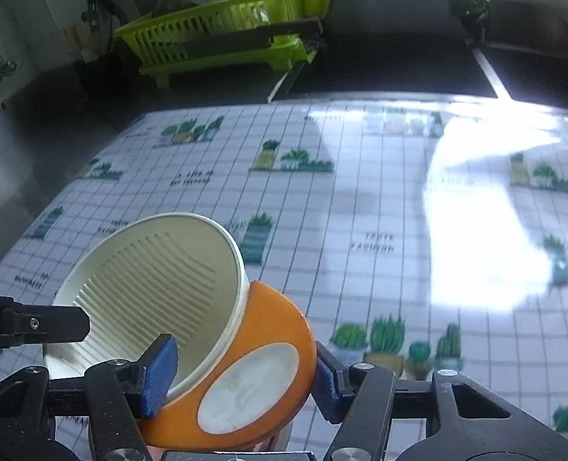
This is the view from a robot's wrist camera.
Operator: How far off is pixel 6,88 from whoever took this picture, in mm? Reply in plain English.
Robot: It's roughly 855 mm from the lens.
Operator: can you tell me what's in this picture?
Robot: a black gripper is at a tilted cream and orange bowl-like container over a white gridded surface printed with green plants, with a green basket in the background.
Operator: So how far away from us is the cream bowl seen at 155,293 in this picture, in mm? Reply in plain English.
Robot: That's 173 mm.
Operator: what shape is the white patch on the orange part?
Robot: an oval
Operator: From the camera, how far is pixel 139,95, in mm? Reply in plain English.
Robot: 850 mm or so.
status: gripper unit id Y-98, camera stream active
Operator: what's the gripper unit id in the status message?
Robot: the gripper unit id is Y-98.
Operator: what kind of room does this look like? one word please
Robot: kitchen
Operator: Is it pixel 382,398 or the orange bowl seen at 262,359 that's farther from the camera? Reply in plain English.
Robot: The more distant is the orange bowl seen at 262,359.
